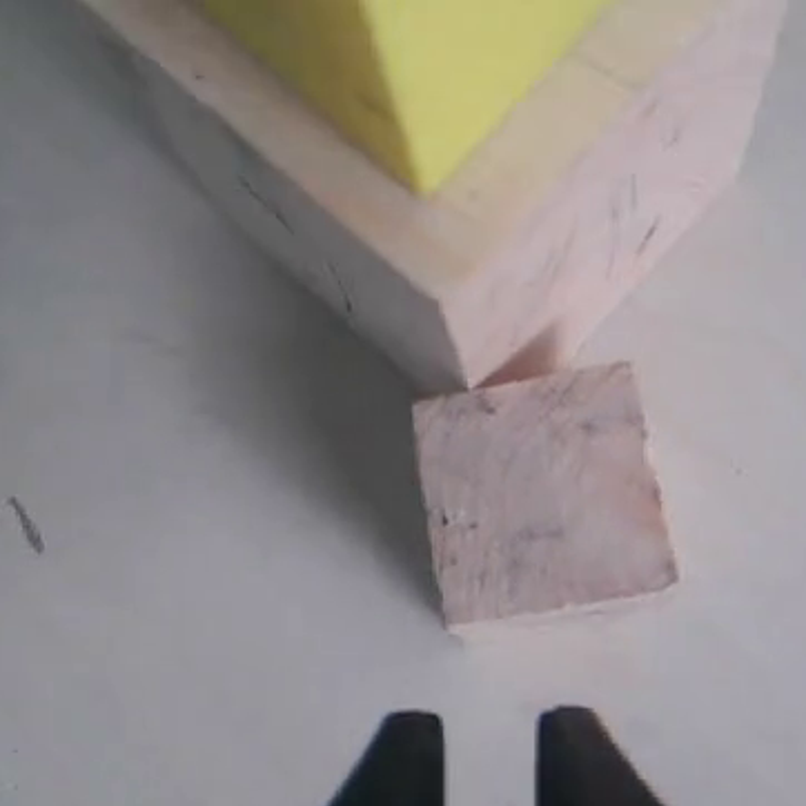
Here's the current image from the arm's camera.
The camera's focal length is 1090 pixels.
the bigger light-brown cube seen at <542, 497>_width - 4 cm
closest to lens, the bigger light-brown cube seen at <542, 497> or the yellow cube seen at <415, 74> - The yellow cube
